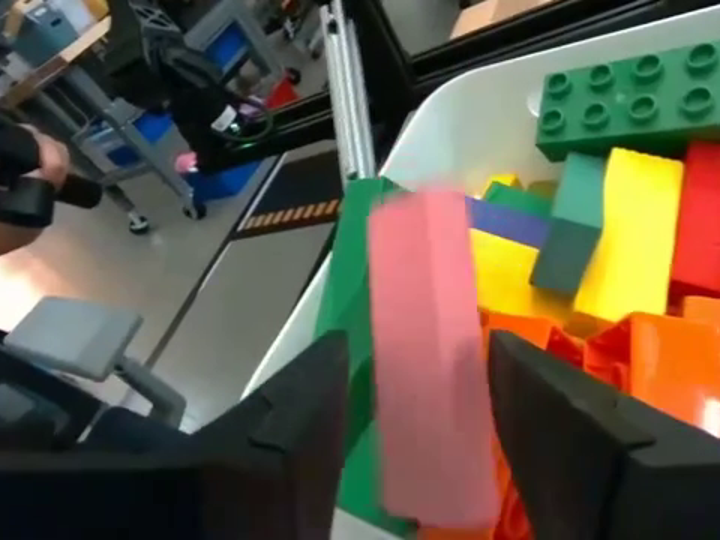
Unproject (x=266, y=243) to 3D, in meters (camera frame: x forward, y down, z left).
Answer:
(2.175, -0.115, 0.411)

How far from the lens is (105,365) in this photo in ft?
1.957

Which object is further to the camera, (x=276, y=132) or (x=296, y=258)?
(x=296, y=258)

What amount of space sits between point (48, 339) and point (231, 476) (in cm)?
75.6

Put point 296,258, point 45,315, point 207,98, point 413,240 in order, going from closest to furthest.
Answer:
point 413,240 < point 207,98 < point 45,315 < point 296,258

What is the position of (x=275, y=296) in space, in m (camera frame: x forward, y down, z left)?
(1.864, 0.099, 0.319)

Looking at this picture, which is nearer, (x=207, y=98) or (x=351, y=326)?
(x=351, y=326)

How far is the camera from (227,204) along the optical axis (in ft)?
8.732

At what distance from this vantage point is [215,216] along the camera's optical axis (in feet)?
8.625

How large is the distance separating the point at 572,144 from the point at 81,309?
68.8 cm

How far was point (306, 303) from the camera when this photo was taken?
0.592 feet

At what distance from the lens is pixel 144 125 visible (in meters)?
2.994

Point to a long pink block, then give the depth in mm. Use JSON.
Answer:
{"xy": [429, 345], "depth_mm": 109}

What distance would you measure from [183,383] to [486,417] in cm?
182.9

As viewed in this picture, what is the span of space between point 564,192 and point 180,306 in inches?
86.23

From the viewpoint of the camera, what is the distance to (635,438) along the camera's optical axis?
61 millimetres

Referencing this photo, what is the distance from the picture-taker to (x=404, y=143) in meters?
0.233

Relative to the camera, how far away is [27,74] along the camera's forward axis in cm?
271.7
